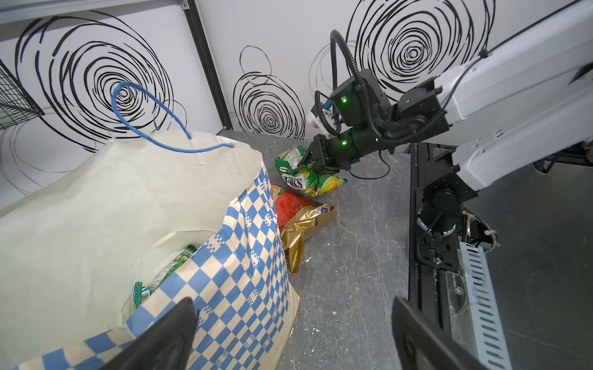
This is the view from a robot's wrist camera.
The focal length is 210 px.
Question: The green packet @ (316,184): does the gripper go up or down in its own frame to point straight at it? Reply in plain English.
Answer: For pointing at the green packet @ (316,184), the required vertical shift in the gripper's own frame is down.

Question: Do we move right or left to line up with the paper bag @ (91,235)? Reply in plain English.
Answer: Horizontally, the paper bag @ (91,235) is offset from the gripper to the left.

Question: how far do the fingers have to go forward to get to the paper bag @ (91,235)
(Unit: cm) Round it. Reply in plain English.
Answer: The fingertips would draw level with the paper bag @ (91,235) after a forward move of 18 cm.

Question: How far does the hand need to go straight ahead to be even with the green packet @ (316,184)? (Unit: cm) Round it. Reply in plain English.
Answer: The green packet @ (316,184) lies ahead of the gripper tips, along the gripper axis, by 37 cm.

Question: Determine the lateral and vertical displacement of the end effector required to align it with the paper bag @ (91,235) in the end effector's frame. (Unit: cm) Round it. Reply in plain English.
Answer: In the end effector's frame, pointing the fingers straight at the paper bag @ (91,235) calls for a shift of 29 cm to the left and 10 cm down.

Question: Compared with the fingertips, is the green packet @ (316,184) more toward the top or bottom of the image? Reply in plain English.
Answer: The green packet @ (316,184) is closer to the top edge than the fingertips.

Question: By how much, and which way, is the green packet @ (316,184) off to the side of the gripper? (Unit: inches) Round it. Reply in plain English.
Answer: The arm's lateral step to align the jaws with the green packet @ (316,184) is 2 in to the right.

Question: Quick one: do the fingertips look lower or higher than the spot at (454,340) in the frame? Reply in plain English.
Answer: The fingertips are higher in the frame.

